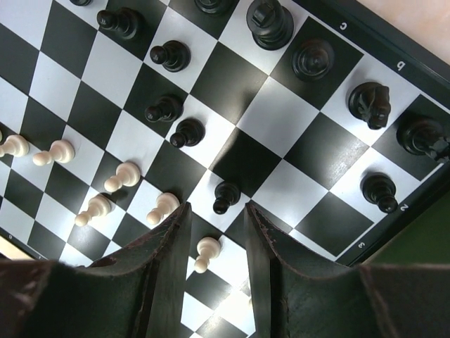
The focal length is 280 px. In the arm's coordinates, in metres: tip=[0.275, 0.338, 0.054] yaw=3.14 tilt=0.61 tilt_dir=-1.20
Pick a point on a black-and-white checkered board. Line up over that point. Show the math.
Black-and-white checkered board: at (283, 137)
Where the gripper would land: (218, 208)
Error right in the image ≈ 0.031 m
Error up in the image ≈ 0.037 m
Image right, in the arm's axes = (cos(yaw), sin(yaw)) = (cos(3.14), sin(3.14)) = (-1.000, 0.002)
Image up, in the arm's axes = (-sin(yaw), cos(yaw)) = (-0.002, -1.000)
Move = error right × image right + error up × image up = 0.031 × (-1.000, 0.002) + 0.037 × (-0.002, -1.000) = (-0.031, -0.037) m
New position = tip + move = (0.275, 0.338) + (-0.031, -0.037) = (0.244, 0.301) m
Length of the move = √((-0.031)² + (-0.037)²) = 0.048 m
Lined up already (within 0.02 m)? 0.048 ≥ 0.02, so no
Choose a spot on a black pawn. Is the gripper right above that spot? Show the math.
Black pawn: at (172, 54)
Where the gripper would land: (218, 208)
Error right in the image ≈ -0.025 m
Error up in the image ≈ 0.078 m
Image right, in the arm's axes = (cos(yaw), sin(yaw)) = (cos(3.14), sin(3.14)) = (-1.000, 0.002)
Image up, in the arm's axes = (-sin(yaw), cos(yaw)) = (-0.002, -1.000)
Move = error right × image right + error up × image up = -0.025 × (-1.000, 0.002) + 0.078 × (-0.002, -1.000) = (0.025, -0.078) m
New position = tip + move = (0.275, 0.338) + (0.025, -0.078) = (0.300, 0.260) m
Length of the move = √(0.025² + (-0.078)²) = 0.082 m
Lined up (within 0.02 m)? 0.082 ≥ 0.02, so no
